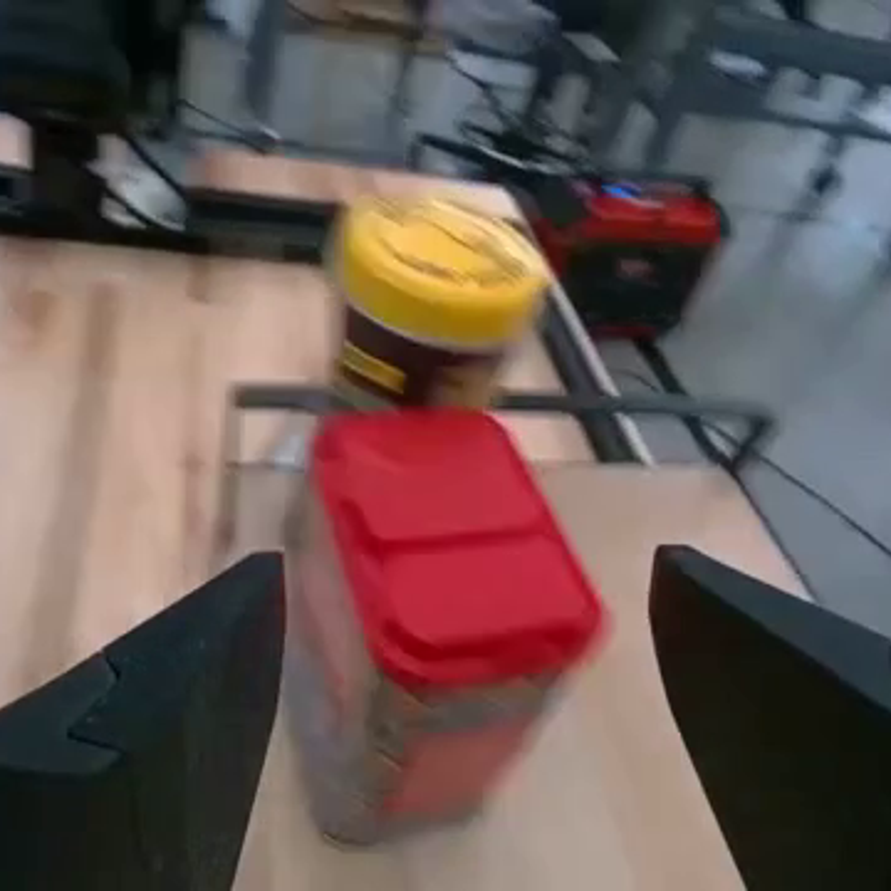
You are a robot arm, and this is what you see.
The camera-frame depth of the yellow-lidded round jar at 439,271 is 17.5 cm.
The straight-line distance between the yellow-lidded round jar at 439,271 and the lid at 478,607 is 7.4 cm.
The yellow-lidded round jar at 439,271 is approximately 4.3 cm in width.
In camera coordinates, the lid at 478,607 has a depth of 14.3 cm.
